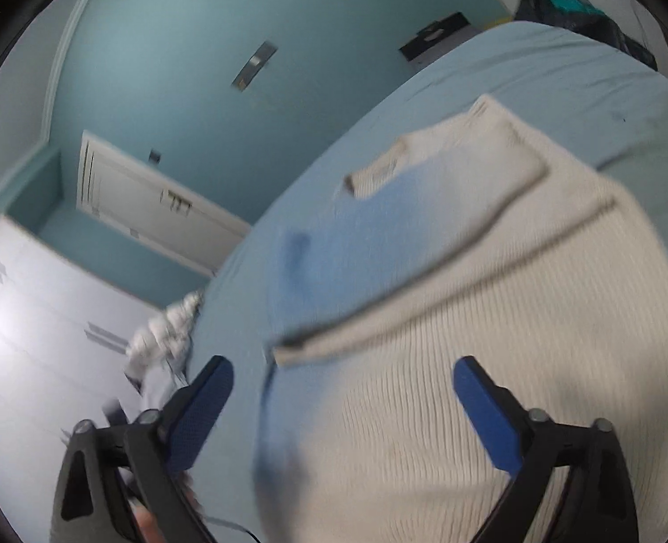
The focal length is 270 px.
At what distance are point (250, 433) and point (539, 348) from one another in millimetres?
390

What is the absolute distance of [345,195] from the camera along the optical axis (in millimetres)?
441

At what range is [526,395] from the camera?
12.7 cm

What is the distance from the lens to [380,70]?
3.690ft

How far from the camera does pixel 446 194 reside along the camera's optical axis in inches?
10.31

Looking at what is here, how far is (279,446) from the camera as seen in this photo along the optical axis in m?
0.285

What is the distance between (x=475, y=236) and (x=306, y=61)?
1396 mm

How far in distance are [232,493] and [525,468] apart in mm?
470

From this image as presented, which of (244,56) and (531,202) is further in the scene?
(244,56)

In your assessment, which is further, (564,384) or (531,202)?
(531,202)

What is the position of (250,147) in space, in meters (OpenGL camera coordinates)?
(-0.508, 0.750, -1.489)

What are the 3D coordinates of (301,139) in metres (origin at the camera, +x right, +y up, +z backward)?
(-0.193, 0.771, -1.459)

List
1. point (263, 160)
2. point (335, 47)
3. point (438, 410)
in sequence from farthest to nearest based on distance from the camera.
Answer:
point (263, 160) > point (335, 47) > point (438, 410)

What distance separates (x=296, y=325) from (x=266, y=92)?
55.26 inches

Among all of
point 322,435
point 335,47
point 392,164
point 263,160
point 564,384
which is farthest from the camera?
point 263,160

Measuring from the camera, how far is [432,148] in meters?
0.321

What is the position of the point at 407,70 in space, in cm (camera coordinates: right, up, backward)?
(36.8, 105.5, -110.8)

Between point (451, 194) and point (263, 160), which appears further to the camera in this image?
point (263, 160)

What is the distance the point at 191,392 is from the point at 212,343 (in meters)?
0.696

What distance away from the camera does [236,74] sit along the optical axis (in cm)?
111.9

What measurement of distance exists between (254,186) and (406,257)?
5.433ft

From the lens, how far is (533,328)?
0.143 metres

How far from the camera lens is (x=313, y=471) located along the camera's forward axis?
0.227m
